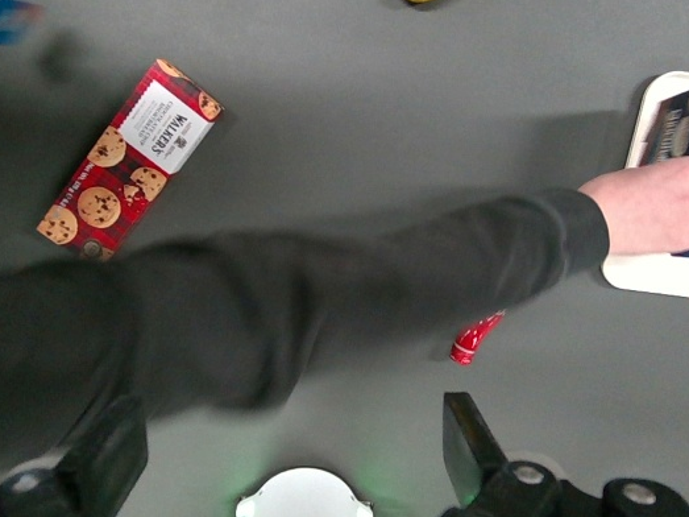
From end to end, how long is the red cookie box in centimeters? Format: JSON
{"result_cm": 21.7}
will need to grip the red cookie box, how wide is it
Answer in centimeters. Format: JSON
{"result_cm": 7.9}
